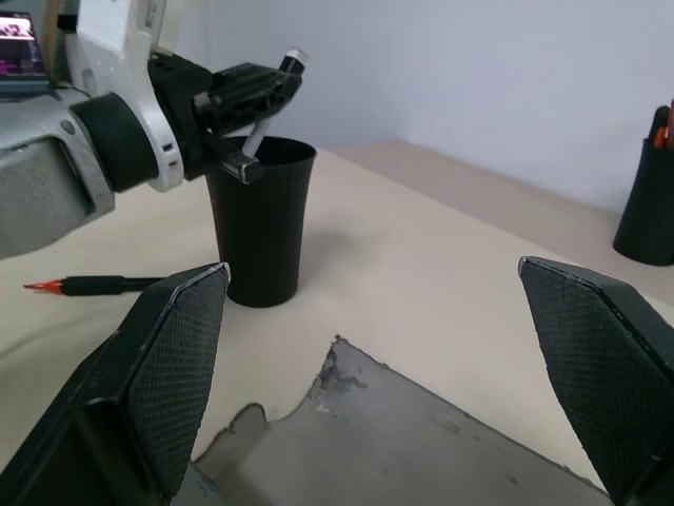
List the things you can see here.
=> A robot arm, a black cup, a pen with a red tip, a dark holder with pens in it, part of a screen, two black gripper fingers and a pale table with a grey patch.
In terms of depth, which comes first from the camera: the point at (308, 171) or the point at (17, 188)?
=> point at (17, 188)
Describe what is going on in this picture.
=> A white and grey robot arm reaches in from the left, with its black gripper over a black cup on a pale tabletop. A black pen with a red tip lies beside the cup, and another dark holder with pens in it stands at the right. Two black gripper fingers frame the view in front, above a torn-edged grey patch on the table.
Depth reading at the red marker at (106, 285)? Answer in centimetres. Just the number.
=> 32.3
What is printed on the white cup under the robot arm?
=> The cup there is black, not white.
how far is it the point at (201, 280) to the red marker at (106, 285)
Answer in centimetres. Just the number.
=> 28.0
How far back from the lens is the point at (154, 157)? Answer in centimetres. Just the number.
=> 21.3
